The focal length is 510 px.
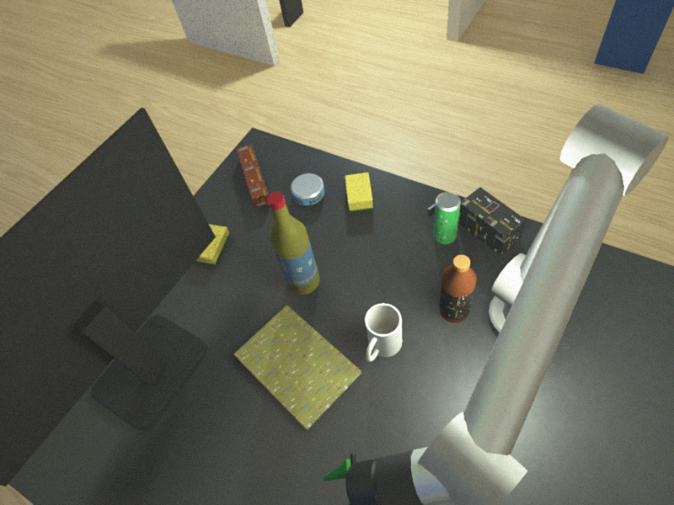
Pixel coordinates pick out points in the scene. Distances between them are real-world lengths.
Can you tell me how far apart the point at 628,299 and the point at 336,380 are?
2.080 feet

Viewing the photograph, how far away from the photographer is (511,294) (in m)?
0.939

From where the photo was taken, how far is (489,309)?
1063mm

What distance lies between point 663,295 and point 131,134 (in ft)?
3.530

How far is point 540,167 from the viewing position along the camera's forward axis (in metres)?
2.162

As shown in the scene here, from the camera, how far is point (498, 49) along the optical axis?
2622 mm

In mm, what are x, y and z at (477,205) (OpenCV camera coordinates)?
(317, -106, 1152)

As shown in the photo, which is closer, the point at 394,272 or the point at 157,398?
the point at 157,398

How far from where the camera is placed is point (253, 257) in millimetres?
1241

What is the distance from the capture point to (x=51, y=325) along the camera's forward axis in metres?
0.829

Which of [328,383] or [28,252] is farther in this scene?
[328,383]

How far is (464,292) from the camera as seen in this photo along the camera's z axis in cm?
97.4

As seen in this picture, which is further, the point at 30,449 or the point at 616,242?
the point at 616,242

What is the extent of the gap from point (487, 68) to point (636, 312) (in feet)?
6.017

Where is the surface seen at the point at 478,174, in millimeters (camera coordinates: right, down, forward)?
(604, -333, 2180)

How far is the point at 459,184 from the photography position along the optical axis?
85.11 inches

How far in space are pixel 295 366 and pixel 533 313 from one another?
1.768ft

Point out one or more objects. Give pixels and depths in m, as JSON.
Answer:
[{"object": "can", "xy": [307, 189], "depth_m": 1.295}, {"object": "book", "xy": [297, 366], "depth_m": 1.061}, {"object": "bottle", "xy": [457, 290], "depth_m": 0.972}, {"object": "mug", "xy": [382, 325], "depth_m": 1.088}]
